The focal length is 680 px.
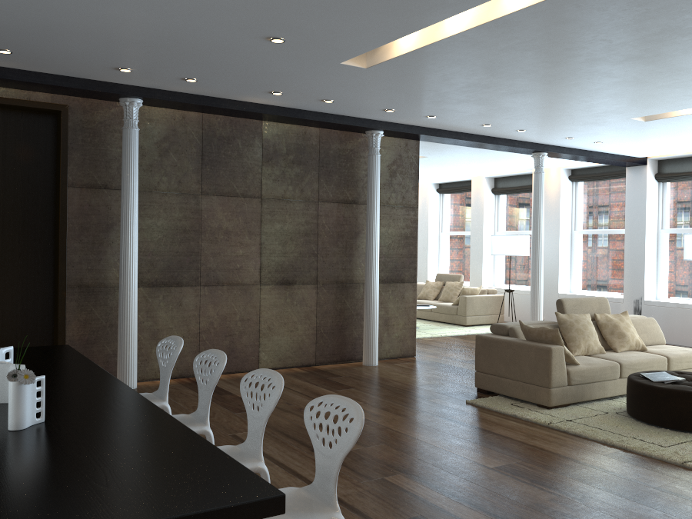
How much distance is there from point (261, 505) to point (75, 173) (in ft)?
18.7

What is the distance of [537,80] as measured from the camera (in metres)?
6.12

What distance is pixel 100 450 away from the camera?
239cm

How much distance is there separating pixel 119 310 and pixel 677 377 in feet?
17.2

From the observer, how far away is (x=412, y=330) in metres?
9.11

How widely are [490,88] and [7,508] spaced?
5.62 m

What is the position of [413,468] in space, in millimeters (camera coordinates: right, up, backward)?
(445, -1380, -4502)

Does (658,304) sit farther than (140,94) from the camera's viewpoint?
Yes

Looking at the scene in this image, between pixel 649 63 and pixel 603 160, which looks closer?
pixel 649 63

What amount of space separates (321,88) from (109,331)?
3267 mm

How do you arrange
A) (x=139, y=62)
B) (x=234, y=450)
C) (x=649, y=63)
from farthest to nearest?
(x=139, y=62)
(x=649, y=63)
(x=234, y=450)

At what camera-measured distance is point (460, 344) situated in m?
10.5

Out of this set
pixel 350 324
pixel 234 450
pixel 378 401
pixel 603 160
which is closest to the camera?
pixel 234 450

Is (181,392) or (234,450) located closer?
(234,450)

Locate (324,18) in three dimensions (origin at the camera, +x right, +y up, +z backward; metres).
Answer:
(-0.15, 1.63, -4.59)

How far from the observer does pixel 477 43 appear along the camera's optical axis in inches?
199

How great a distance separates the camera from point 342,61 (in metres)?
5.64

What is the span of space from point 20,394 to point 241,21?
3.04 m

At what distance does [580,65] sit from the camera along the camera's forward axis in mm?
5603

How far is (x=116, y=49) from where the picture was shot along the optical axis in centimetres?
547

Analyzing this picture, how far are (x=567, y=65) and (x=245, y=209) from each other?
12.6ft

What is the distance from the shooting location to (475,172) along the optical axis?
13.5m

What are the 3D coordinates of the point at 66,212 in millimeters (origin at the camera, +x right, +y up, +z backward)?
(-2758, 464, -6803)
